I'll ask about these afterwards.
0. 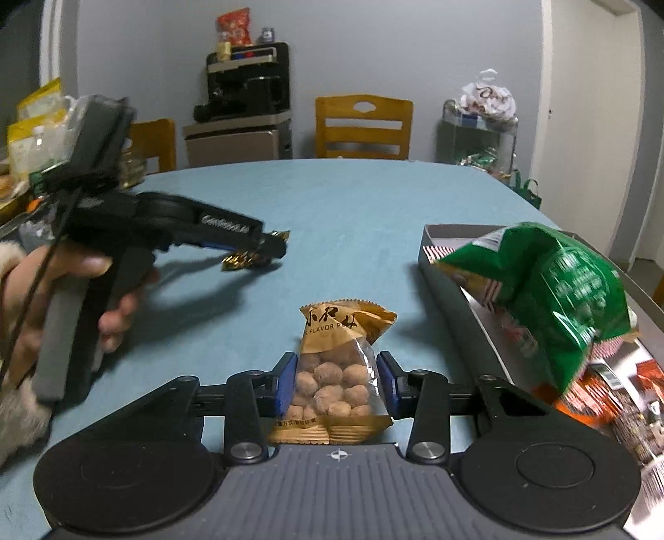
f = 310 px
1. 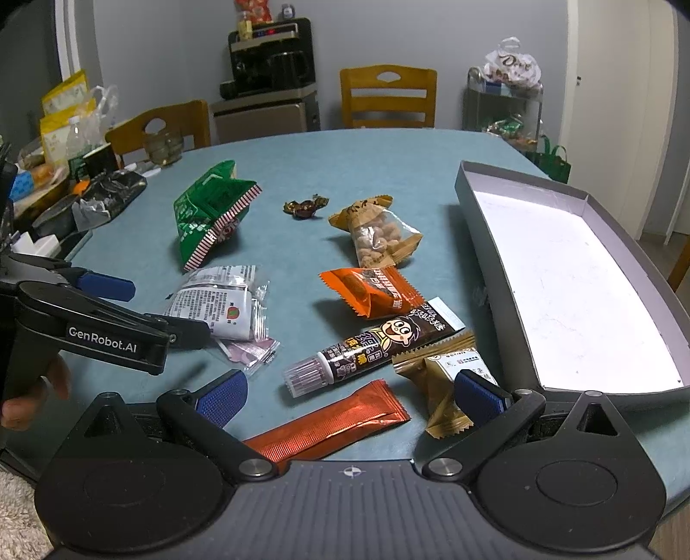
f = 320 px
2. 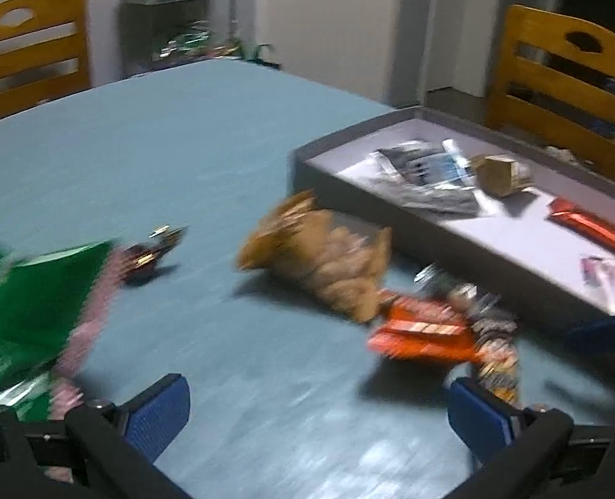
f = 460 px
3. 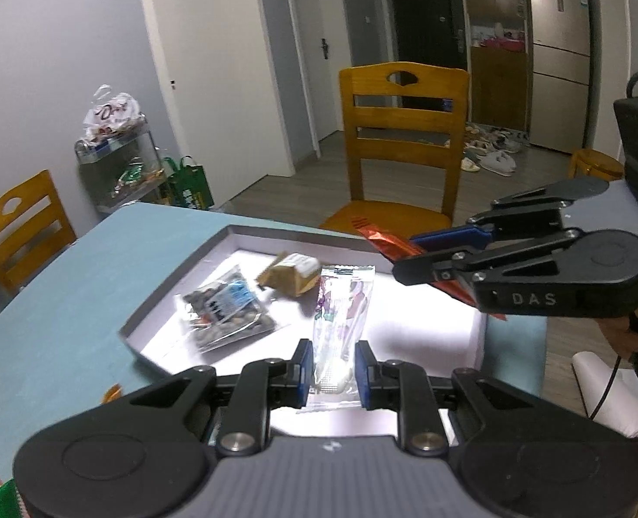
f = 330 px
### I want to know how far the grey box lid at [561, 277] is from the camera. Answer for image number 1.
25.7 cm

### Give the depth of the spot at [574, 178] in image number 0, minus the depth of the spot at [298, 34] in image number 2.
-53.7 cm

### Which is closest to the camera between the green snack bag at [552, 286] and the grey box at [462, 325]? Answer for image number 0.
the green snack bag

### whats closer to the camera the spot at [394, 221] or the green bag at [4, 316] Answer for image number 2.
the green bag at [4, 316]

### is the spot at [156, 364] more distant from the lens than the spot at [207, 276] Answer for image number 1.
nope

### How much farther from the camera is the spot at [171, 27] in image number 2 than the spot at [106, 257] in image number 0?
129.4 cm

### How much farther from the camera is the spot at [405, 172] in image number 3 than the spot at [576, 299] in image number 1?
215.9 cm

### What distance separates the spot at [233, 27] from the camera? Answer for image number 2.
157.7 cm

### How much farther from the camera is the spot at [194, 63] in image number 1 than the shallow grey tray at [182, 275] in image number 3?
83.2 cm

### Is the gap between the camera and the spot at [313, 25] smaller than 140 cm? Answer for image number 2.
nope

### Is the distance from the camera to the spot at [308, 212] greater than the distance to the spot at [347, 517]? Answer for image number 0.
yep

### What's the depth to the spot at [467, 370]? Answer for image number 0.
17.3 cm

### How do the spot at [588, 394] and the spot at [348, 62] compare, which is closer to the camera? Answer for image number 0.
the spot at [588, 394]

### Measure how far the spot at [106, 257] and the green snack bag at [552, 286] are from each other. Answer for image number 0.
24.3 cm

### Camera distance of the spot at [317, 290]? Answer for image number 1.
27.1 cm

